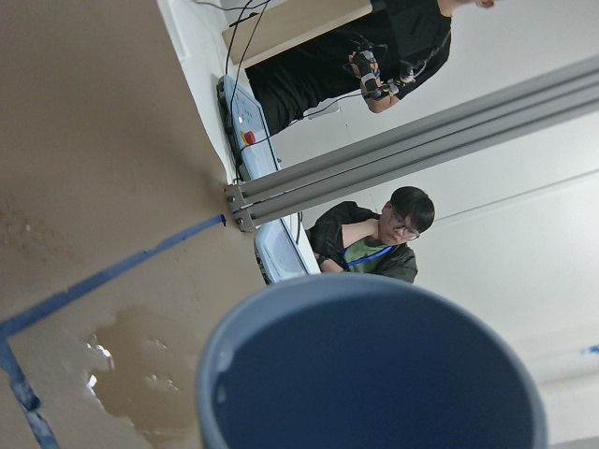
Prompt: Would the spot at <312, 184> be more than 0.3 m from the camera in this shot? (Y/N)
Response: Y

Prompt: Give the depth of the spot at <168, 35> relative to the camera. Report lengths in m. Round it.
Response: 0.60 m

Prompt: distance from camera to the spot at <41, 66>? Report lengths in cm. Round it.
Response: 35 cm

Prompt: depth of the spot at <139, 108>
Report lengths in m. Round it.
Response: 0.47 m

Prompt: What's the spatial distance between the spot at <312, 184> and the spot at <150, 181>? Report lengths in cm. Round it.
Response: 21 cm

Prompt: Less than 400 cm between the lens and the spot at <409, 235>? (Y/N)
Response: Y

